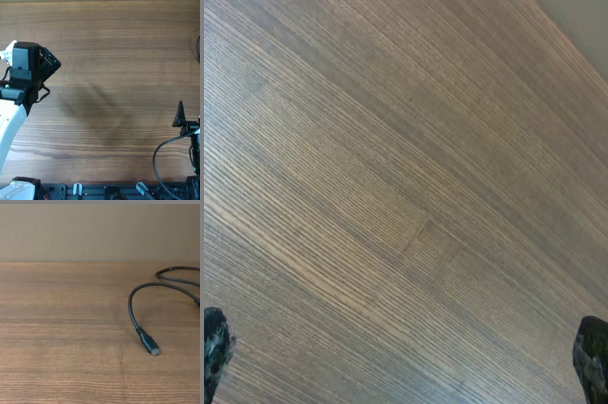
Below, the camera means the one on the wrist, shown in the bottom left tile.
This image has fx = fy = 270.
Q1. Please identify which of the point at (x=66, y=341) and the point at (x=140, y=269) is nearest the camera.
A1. the point at (x=66, y=341)

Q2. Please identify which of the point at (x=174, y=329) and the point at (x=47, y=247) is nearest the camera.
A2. the point at (x=174, y=329)

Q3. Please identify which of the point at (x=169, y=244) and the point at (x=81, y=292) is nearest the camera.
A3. the point at (x=81, y=292)

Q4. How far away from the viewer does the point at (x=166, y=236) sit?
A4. about 60.3 cm

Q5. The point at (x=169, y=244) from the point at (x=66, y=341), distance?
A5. about 36.2 cm

